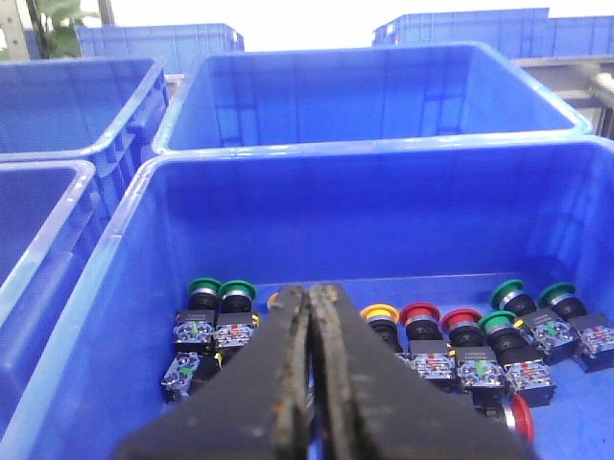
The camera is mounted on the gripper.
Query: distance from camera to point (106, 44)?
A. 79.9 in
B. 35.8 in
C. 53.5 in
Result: C. 53.5 in
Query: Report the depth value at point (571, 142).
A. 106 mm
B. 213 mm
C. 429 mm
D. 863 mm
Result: C. 429 mm
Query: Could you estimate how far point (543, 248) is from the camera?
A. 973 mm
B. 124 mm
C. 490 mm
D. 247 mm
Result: C. 490 mm
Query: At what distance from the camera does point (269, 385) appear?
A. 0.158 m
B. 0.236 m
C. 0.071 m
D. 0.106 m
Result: C. 0.071 m
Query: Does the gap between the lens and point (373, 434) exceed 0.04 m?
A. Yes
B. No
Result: A. Yes
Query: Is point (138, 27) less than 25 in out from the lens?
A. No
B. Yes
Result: A. No
